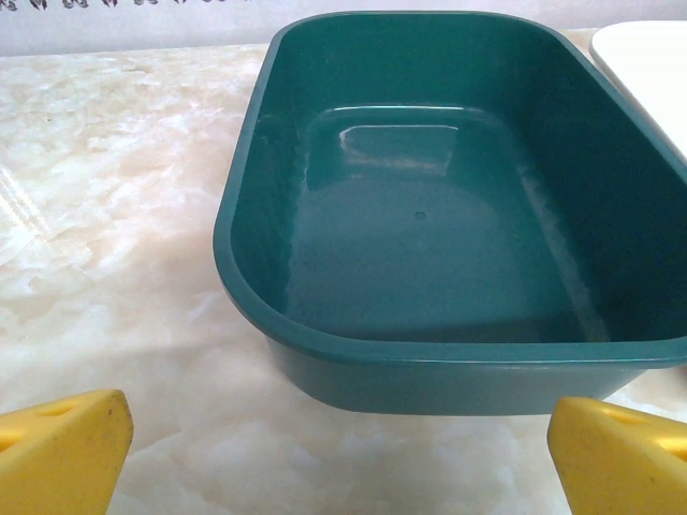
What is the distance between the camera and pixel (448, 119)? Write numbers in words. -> Twenty-nine centimetres
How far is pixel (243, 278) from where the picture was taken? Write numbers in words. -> Twelve centimetres
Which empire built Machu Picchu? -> The Inca Empire
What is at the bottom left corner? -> A yellow gripper finger
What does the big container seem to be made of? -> It seems to be made of smooth, slightly shiny plastic.
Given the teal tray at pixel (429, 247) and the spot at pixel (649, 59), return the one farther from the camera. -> The spot at pixel (649, 59)
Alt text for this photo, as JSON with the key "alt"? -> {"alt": "An empty dark teal tub on a marbled surface, with two yellow gripper fingers in the foreground"}
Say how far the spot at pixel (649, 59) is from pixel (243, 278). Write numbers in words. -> Thirty centimetres
